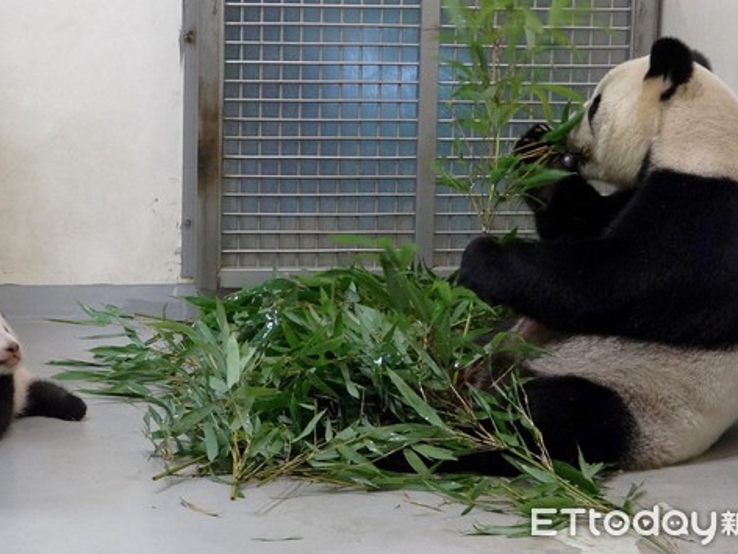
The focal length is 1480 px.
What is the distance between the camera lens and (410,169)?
19.4 feet

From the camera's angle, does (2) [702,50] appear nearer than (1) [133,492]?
No

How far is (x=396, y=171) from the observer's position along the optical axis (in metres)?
5.92

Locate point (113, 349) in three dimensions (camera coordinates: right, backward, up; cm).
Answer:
(-85, -494, -24)

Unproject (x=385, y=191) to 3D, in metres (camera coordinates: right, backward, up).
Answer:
(0.07, -5.95, 0.34)

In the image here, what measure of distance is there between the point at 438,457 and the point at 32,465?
1096 mm

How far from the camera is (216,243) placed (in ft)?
19.2

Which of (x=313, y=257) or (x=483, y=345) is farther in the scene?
(x=313, y=257)

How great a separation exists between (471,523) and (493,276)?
29.9 inches

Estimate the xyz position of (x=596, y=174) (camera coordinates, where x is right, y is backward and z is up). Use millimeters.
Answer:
(691, -4511, 311)

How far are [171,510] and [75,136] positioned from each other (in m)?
2.67

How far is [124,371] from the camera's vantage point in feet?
15.8

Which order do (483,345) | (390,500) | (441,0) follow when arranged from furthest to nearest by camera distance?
(441,0)
(483,345)
(390,500)

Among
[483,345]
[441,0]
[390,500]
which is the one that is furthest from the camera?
[441,0]

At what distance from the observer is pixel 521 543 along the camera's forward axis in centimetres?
344

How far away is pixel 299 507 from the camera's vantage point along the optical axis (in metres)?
3.64

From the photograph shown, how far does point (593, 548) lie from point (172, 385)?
5.51ft

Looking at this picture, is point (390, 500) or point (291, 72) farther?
point (291, 72)

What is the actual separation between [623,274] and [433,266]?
6.62 ft

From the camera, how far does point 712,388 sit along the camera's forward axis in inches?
159

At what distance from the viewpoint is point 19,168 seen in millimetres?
5902

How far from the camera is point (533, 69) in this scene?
581cm

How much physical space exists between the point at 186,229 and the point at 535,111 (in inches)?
58.6
